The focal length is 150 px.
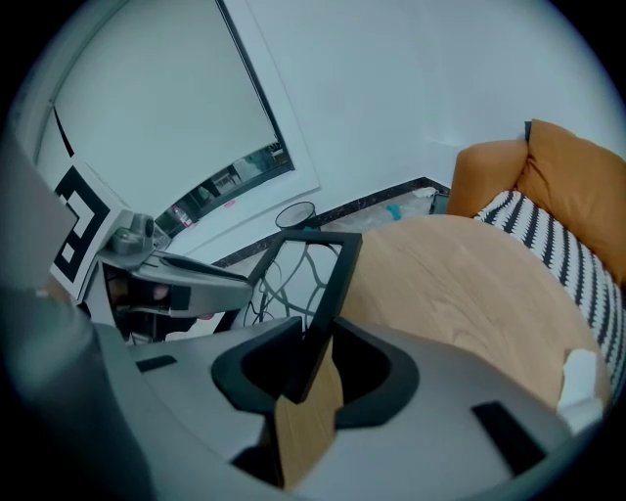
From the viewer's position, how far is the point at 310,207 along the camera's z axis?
2.821 feet

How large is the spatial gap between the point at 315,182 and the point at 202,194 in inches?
38.99

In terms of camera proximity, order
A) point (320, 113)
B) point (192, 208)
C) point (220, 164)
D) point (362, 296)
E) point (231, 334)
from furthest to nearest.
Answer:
point (192, 208), point (220, 164), point (320, 113), point (362, 296), point (231, 334)

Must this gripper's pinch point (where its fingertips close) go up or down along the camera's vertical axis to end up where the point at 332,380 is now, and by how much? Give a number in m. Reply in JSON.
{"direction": "down", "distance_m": 0.088}

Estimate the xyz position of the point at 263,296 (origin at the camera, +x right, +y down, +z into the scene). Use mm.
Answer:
(-53, 50, 139)

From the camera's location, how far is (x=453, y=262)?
15.8cm

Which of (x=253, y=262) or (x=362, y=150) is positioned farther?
(x=253, y=262)

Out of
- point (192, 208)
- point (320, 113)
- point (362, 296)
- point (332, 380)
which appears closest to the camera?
point (332, 380)

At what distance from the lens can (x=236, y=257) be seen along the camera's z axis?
3.564 feet

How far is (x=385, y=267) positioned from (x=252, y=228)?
37.73 inches

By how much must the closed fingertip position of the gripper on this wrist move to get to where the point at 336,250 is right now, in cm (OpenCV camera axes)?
(2.7, -4.9, 3.7)

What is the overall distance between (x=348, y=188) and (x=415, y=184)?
0.59 meters

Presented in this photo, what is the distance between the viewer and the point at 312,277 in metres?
0.14

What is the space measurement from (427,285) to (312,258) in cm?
14.8

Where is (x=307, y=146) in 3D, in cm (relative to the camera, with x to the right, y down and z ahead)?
(-4.8, -56.4, 72.6)

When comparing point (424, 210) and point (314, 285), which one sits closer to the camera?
point (314, 285)

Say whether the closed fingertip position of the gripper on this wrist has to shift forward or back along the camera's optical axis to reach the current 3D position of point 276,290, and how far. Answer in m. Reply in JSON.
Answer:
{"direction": "forward", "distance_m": 0.033}

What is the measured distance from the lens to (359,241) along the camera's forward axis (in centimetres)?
14.2

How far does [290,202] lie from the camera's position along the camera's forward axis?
916mm

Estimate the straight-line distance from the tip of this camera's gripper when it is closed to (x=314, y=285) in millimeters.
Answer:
32

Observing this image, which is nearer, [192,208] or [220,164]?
[220,164]

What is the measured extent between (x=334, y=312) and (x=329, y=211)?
965mm

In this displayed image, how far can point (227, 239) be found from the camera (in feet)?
3.19

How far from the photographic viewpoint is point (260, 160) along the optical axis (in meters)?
0.98

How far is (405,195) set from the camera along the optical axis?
1.03 m

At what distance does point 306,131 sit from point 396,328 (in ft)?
2.97

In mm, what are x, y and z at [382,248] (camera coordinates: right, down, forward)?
(103, 1, 216)
